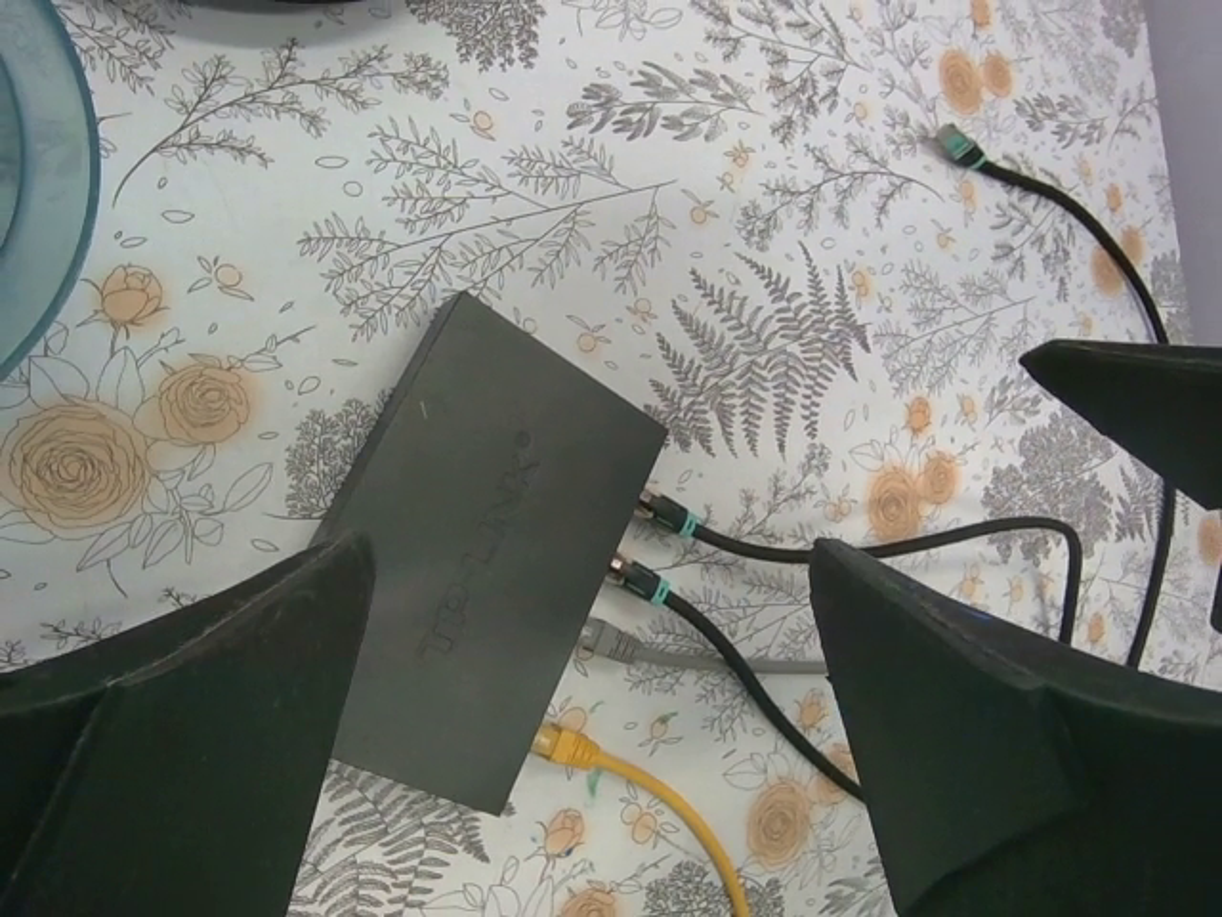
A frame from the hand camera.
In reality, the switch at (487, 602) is 10 cm wide.
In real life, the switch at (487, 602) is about 16 cm long.
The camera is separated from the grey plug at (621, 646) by 30 cm.
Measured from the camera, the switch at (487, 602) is 26 cm away.
